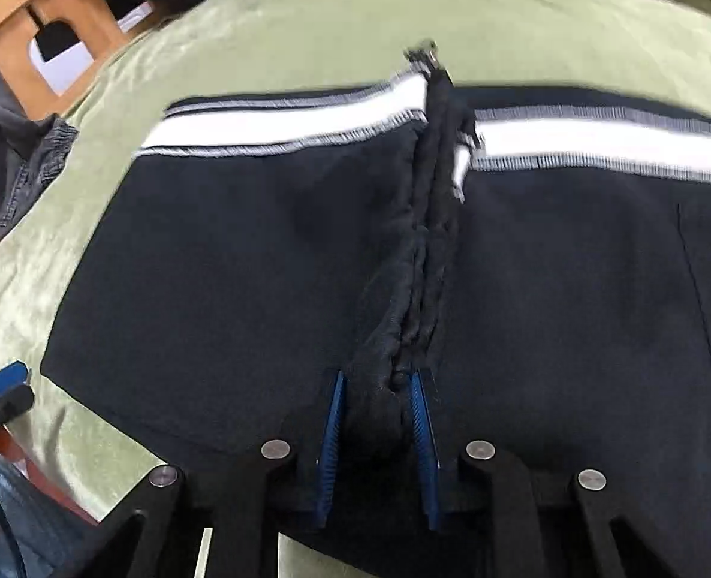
Operator: From where this photo was taken, how far away is the surface at <111, 462>? Tell me briefly.
Robot: It's 17.0 centimeters away.
Operator: From where this photo was taken, how far away is the surface at <187, 446>? Tell me briefly.
Robot: It's 14.2 centimeters away.
Operator: From where this photo was taken, how far away is the surface at <397, 331>? Tell me briefly.
Robot: It's 13.1 centimeters away.
